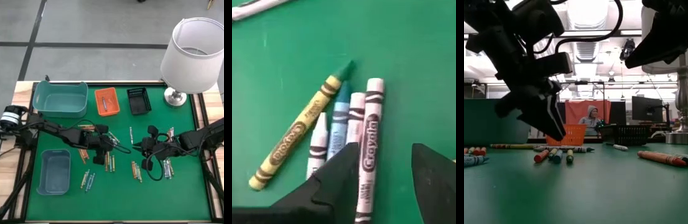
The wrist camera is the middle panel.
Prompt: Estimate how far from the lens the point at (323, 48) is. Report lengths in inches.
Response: 6.3

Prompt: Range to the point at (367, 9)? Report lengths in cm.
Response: 15.4

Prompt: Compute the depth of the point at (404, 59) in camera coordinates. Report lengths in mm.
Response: 140

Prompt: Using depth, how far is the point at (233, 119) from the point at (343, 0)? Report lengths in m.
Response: 0.104

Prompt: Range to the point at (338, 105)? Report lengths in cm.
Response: 14.1

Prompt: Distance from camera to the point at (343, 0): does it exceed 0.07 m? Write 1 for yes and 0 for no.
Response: 1

